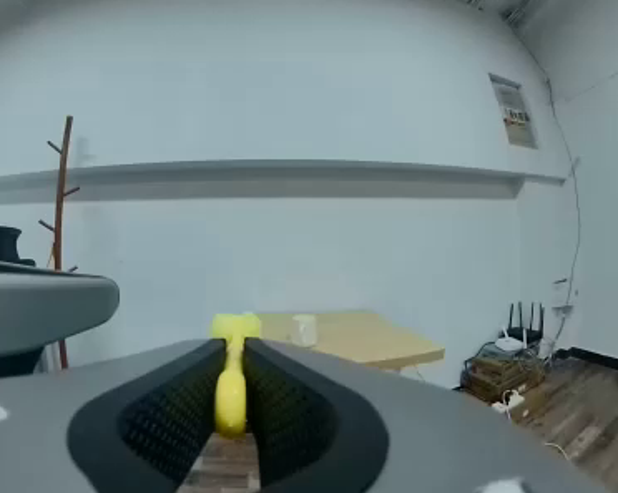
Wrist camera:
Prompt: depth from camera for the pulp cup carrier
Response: not in frame

Prompt: Where in the image can you see the cup?
Response: (x=306, y=327)

Prompt: Tell me which of the surface at (x=264, y=117) and the surface at (x=288, y=249) sits nearer to the lens.
Response: the surface at (x=264, y=117)

Prompt: I want to know how far the surface at (x=348, y=283) is from the camera.
Response: approximately 136.2 cm

